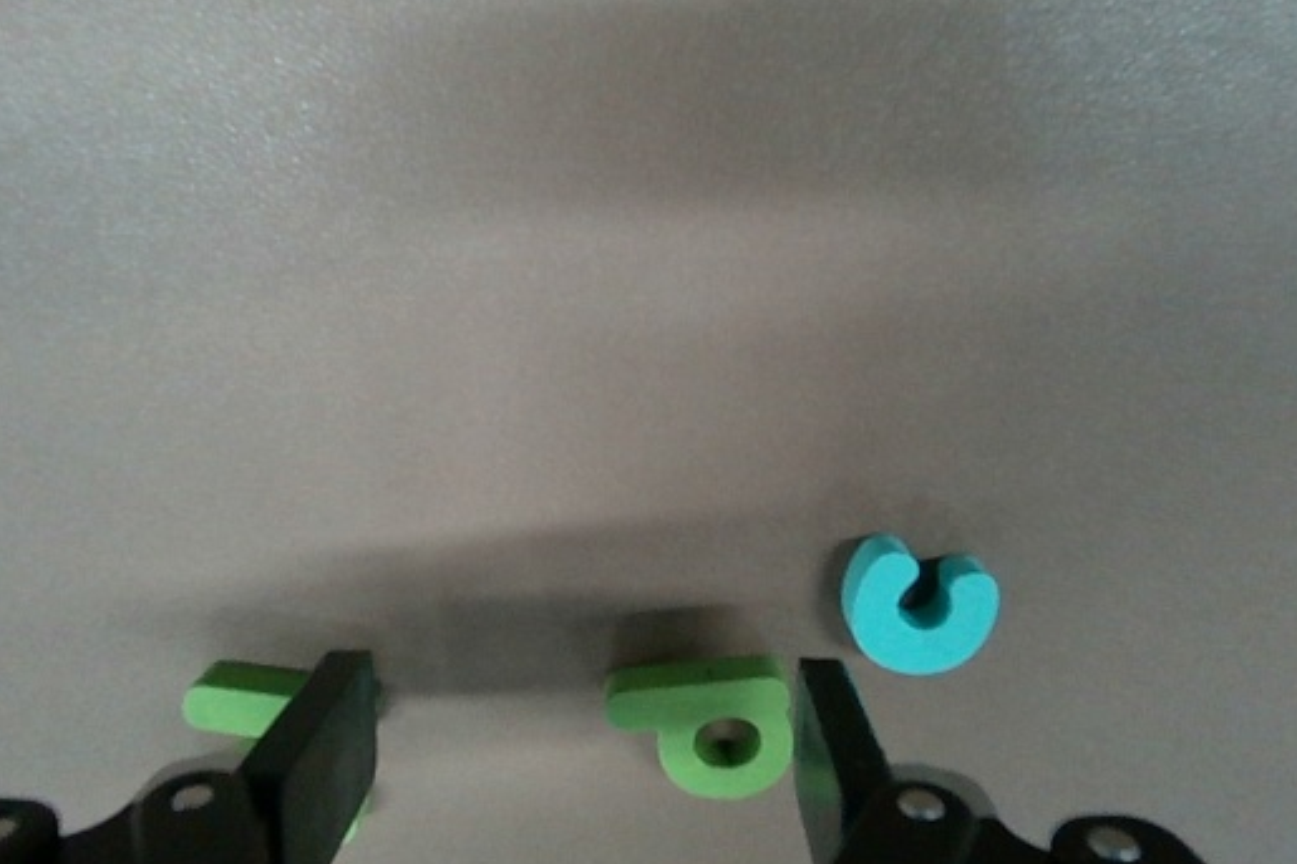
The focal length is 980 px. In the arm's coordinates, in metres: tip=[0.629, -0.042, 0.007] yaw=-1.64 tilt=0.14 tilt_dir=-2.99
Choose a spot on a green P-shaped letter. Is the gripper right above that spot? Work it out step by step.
Green P-shaped letter: pixel (711, 721)
Spot straight below the gripper: (585, 687)
Offset right in the image: about 0.023 m
Offset up in the image: about -0.007 m
Image right, in the arm's axes = (cos(yaw), sin(yaw)) = (cos(-1.64), sin(-1.64)) = (-0.069, -0.998)
Image up, in the arm's axes = (-sin(yaw), cos(yaw)) = (0.998, -0.069)
Move = offset right * image right + offset up * image up = 0.023 * (-0.069, -0.998) + (-0.007) * (0.998, -0.069) = (-0.009, -0.022) m
Goal = tip + move = (0.629, -0.042) + (-0.009, -0.022) = (0.620, -0.064) m
Distance to move = sqrt((-0.009)^2 + (-0.022)^2) = 0.024 m
Lined up (within 0.02 m)? 0.024 >= 0.02, so no
